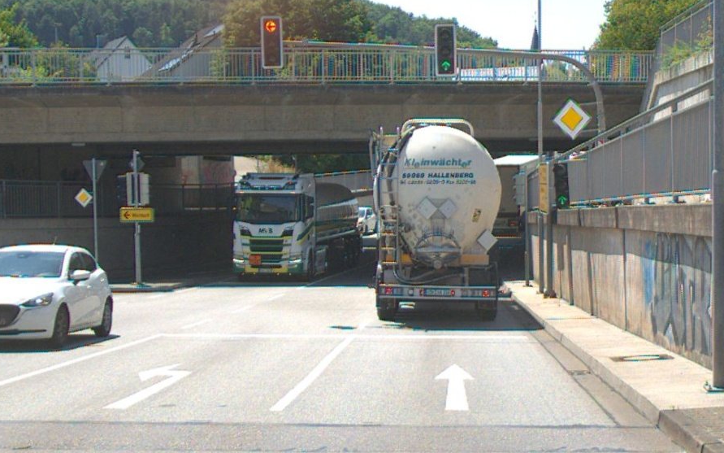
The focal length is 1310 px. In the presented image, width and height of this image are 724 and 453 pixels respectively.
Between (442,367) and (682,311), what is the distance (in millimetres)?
3165

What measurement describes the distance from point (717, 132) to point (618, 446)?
5.24 m

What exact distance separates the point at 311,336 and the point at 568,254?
9418 millimetres

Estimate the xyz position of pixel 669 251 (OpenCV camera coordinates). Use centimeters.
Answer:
(408, 32, 1719)

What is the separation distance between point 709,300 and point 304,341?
8.61 meters

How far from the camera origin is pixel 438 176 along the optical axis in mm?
24791

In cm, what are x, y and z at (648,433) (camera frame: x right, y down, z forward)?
(241, 166, 1086)

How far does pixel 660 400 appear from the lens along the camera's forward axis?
11.9 meters

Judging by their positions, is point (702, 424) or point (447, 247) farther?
point (447, 247)

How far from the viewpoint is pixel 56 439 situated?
10.6m

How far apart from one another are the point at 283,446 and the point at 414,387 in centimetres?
439

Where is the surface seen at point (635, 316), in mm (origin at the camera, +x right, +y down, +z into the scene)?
(4288, 1352, 20271)

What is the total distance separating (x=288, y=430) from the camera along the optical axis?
36.7 ft

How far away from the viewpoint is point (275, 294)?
3785cm

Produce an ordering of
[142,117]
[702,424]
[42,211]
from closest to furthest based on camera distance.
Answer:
[702,424], [142,117], [42,211]

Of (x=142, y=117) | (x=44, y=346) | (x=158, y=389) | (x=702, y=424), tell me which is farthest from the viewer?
(x=142, y=117)

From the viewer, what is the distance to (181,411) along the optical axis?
41.1 feet

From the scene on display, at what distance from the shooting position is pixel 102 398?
44.7 feet

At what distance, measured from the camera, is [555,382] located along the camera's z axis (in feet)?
49.0

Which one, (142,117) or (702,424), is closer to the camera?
(702,424)

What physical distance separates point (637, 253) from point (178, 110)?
30.1 m

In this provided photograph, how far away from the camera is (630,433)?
429 inches
